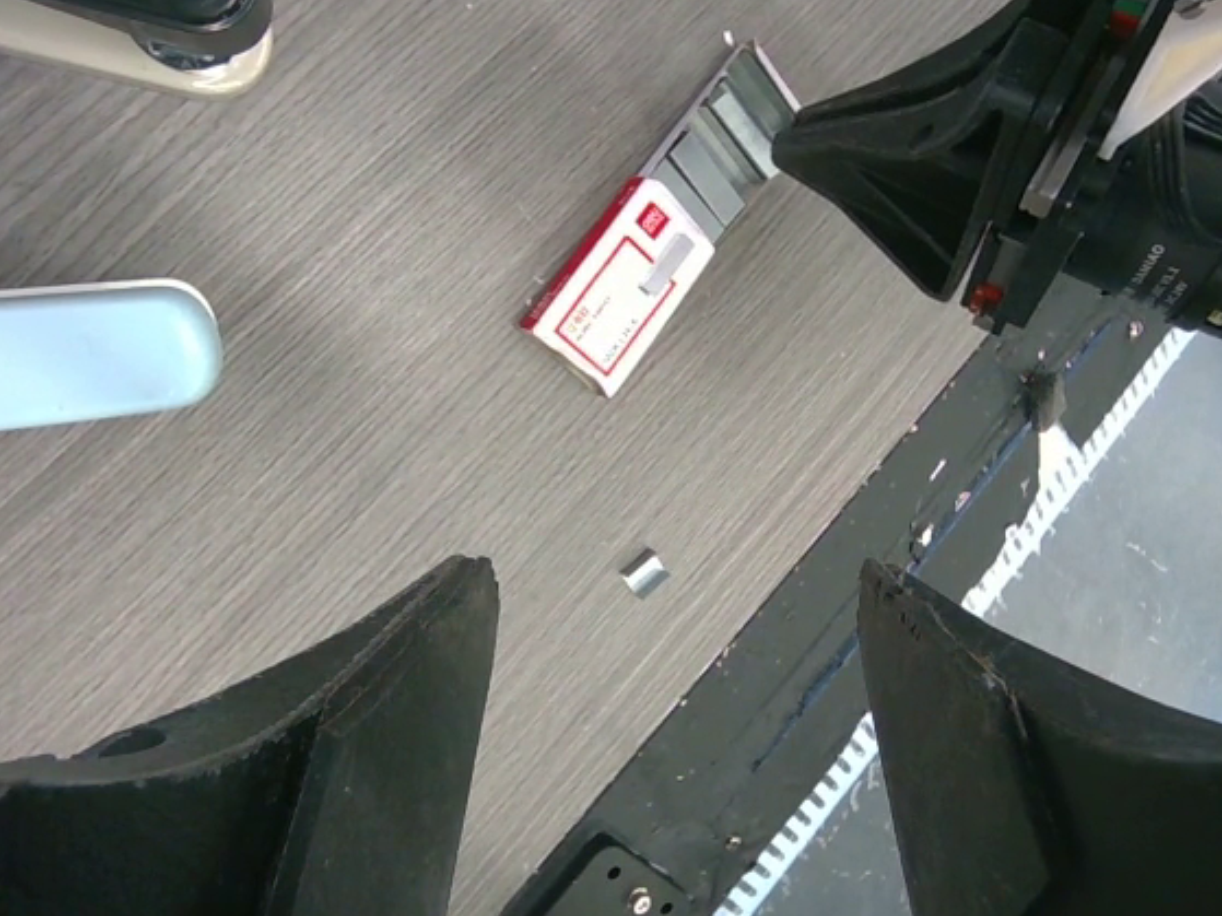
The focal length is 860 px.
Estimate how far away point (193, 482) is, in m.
0.252
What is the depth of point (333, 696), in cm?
8.6
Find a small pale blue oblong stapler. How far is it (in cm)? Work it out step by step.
Pixel: (81, 350)
Edges: (99, 283), (109, 416)
Size in pixels = sqrt((109 - 99)**2 + (416 - 283)**2) = 133 px
True size ~ 3.0 cm
Depth = focal length * true size / size in pixels = 860 * 3.0 / 133 = 19.4 cm
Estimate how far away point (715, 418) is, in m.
0.347
